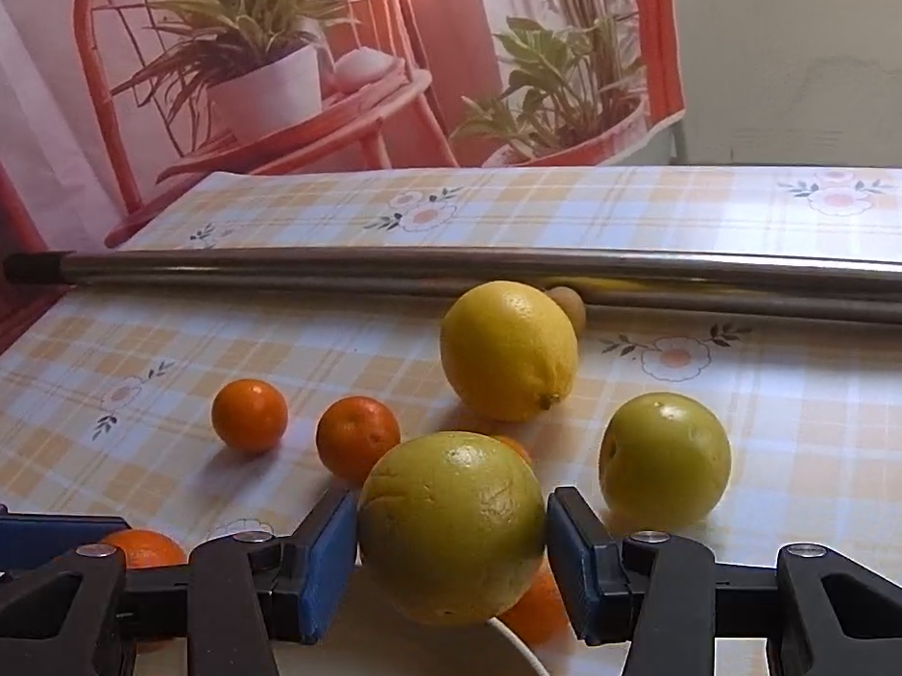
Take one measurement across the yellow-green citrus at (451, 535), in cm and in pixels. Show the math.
Actual size ~ 3.7 cm
Edge pixels: (451, 431), (451, 626)
Apparent size = 626 - 431 = 195 px
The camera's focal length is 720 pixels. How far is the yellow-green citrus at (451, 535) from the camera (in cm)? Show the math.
Distance = focal length * actual size / apparent size = 720 * 3.7 / 195 = 13.7 cm
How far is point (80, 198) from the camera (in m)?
0.711
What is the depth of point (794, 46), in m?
1.140
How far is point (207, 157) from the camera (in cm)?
78.4
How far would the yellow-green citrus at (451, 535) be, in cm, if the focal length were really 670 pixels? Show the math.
Distance = focal length * actual size / apparent size = 670 * 3.7 / 195 = 12.7 cm
